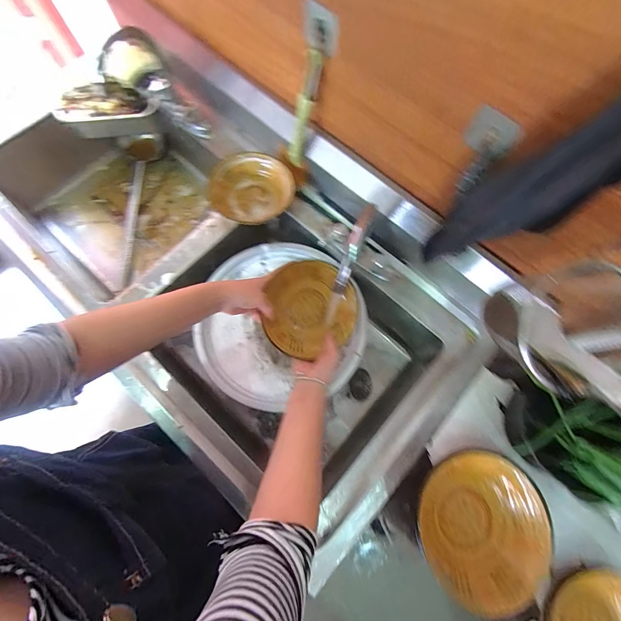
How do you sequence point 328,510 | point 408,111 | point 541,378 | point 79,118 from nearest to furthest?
point 541,378 < point 408,111 < point 328,510 < point 79,118

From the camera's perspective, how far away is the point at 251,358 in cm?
65.3

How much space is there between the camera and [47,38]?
3.842 feet

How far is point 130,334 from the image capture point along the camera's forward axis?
41.4cm

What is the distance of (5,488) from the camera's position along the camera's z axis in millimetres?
218

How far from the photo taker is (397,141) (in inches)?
20.38

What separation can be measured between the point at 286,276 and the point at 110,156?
704mm

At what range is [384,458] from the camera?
0.55m

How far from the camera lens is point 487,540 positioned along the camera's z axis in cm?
49.3

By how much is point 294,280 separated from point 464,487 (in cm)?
44.2

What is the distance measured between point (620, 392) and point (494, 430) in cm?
28.0

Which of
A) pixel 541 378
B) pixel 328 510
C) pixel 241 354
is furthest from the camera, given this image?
pixel 241 354

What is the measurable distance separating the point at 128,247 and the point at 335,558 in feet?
2.73

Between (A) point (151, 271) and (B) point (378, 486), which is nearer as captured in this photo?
(B) point (378, 486)

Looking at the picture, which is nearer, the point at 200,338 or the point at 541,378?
the point at 541,378

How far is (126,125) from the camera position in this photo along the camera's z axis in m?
0.77

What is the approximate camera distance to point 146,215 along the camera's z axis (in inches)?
34.42

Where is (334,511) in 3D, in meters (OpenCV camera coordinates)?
(0.041, 0.338, 0.532)

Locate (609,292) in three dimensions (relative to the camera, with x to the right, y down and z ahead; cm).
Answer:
(41.9, -2.5, 44.3)

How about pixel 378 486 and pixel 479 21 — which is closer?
pixel 479 21

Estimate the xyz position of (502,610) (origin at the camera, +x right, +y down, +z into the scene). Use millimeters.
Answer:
(263, 412, 433)

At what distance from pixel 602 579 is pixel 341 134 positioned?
0.81 metres

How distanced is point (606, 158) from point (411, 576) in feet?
4.47
